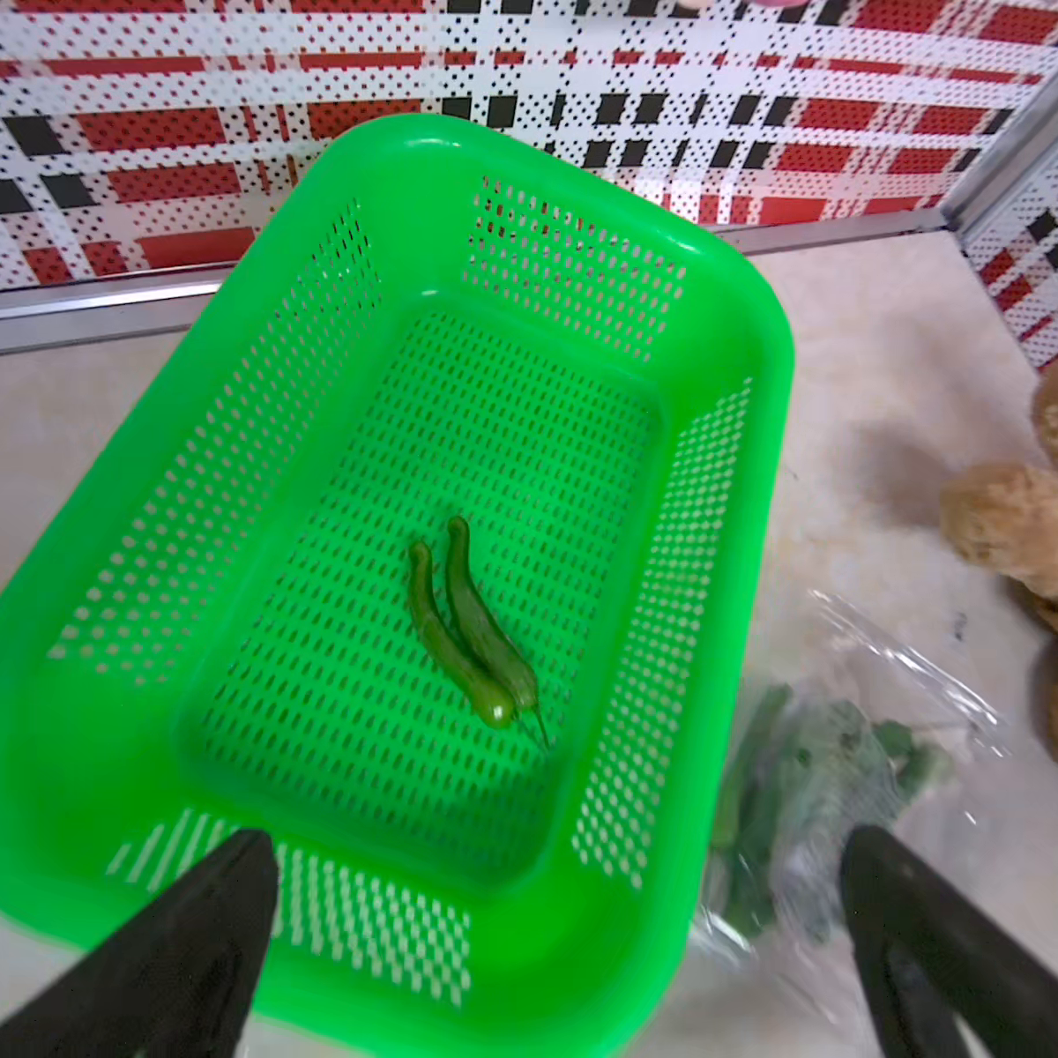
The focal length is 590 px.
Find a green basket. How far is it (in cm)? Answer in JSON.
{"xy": [483, 343], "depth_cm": 39.0}
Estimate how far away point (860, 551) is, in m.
0.40
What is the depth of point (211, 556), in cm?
28.1
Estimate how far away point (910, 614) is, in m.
0.39
